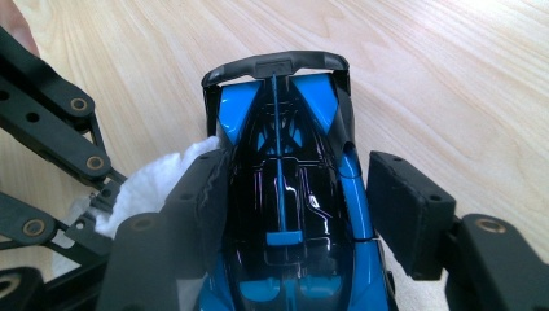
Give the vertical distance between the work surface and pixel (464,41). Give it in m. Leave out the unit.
0.000

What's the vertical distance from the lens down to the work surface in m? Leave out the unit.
0.126

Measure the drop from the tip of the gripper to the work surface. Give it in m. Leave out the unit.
0.024

